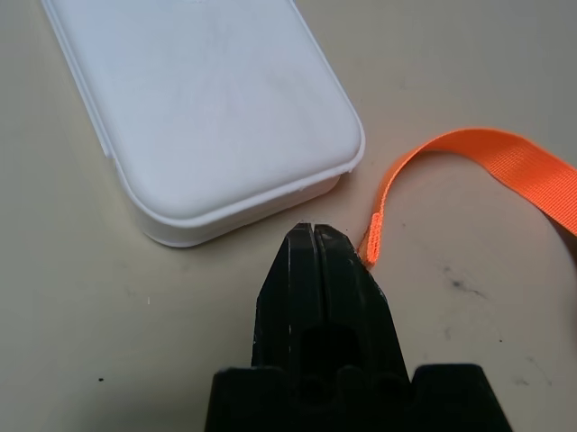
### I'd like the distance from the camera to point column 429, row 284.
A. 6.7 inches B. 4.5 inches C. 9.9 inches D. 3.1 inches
A

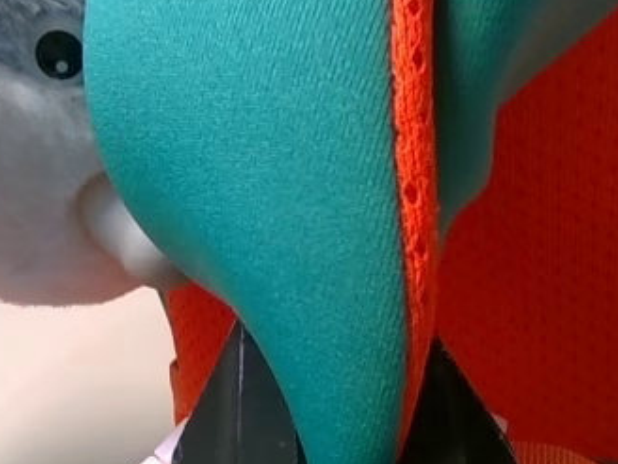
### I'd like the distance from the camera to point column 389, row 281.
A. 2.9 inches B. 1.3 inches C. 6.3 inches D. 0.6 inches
A

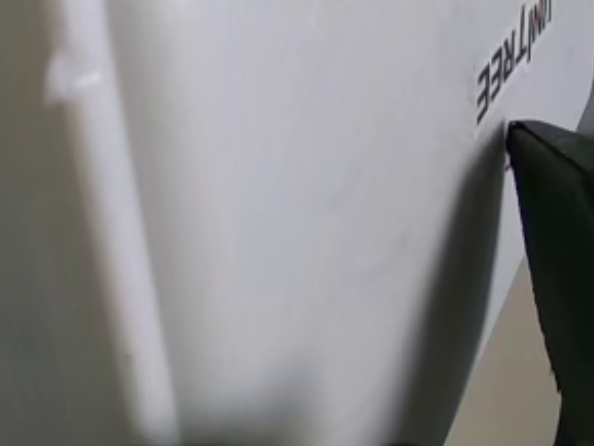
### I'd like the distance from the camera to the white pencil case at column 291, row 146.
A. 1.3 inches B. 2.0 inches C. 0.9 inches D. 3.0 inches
D

